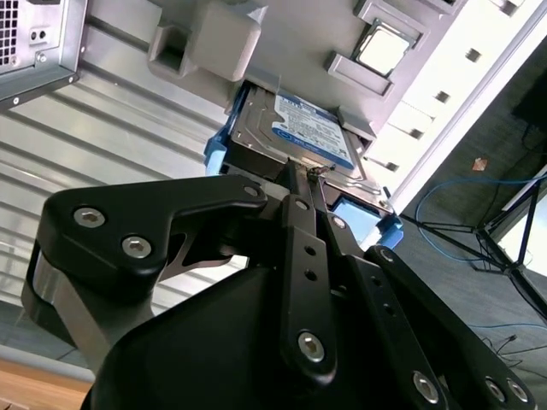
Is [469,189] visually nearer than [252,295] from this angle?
No

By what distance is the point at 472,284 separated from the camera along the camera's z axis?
1.501 m

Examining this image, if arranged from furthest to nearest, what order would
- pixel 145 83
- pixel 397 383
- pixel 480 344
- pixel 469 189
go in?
pixel 469 189, pixel 145 83, pixel 480 344, pixel 397 383

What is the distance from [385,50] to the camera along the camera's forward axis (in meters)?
0.274

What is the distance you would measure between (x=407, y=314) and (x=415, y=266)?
1.507 meters

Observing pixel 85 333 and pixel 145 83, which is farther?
pixel 145 83

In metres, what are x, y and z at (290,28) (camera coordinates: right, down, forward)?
(0.015, -0.144, 0.277)

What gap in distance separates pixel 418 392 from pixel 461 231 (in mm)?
1434

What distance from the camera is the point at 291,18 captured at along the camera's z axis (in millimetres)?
273

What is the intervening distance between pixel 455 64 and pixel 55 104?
37.2 cm

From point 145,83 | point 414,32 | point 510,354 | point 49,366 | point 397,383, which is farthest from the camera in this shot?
point 510,354

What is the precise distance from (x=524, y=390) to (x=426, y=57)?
0.901 ft

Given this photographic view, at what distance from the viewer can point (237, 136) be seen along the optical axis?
0.583ft

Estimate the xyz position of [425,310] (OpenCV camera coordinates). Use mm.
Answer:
(44, 31, 97)

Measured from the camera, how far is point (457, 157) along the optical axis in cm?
119.6

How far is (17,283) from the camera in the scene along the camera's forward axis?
0.449 meters

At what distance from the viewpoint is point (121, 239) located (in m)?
0.073

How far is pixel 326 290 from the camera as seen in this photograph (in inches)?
3.18

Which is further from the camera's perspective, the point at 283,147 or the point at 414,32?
the point at 414,32

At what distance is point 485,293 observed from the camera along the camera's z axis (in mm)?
1527

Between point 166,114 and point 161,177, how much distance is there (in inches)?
2.76

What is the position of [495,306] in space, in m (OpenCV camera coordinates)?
(1.042, 0.482, 1.565)

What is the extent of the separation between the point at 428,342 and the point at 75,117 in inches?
14.05
